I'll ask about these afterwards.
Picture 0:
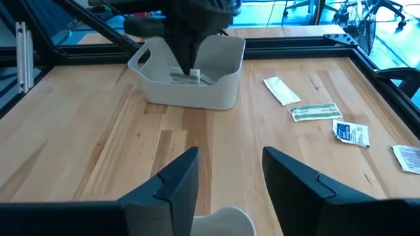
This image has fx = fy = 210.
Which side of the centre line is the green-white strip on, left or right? Right
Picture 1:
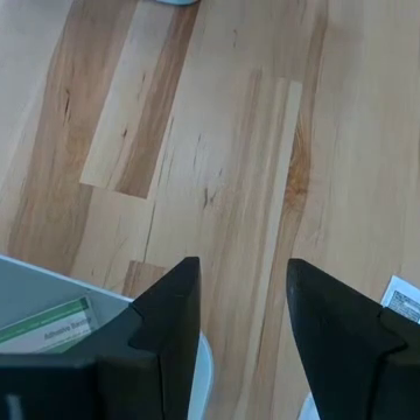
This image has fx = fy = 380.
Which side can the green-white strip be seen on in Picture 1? Left
